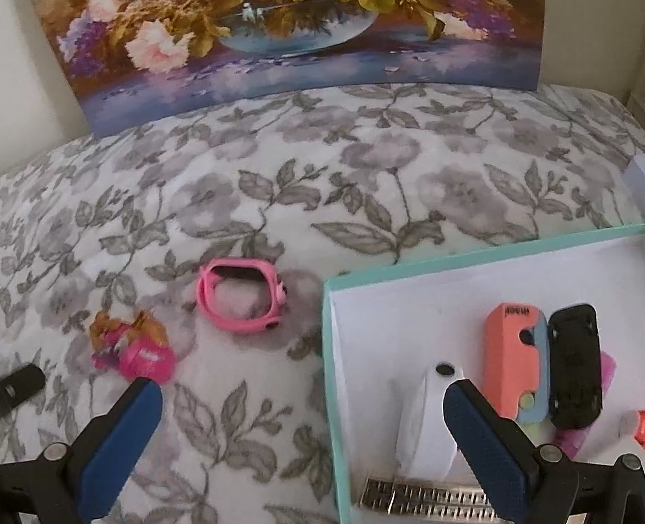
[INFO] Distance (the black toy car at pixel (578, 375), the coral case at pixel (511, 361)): 4.6 cm
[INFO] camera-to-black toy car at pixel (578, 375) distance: 14.5 cm
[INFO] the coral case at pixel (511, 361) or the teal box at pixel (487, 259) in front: The coral case
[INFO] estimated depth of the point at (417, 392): 15.5 cm
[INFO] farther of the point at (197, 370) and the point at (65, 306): The point at (65, 306)
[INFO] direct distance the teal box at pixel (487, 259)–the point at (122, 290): 27.2 cm
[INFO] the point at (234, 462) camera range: 17.1 cm
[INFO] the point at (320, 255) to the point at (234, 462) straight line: 14.8 cm
